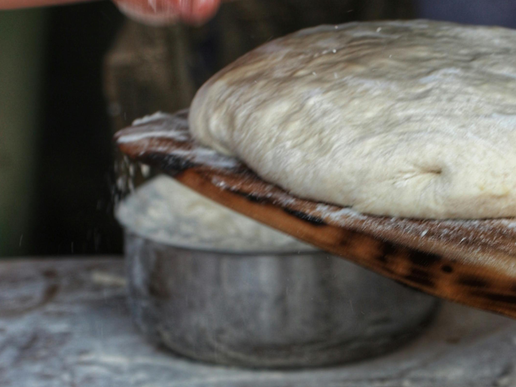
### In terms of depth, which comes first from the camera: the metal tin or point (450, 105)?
point (450, 105)

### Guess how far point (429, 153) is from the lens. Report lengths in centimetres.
78.3

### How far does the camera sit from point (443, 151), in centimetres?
78.2

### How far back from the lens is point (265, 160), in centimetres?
82.1

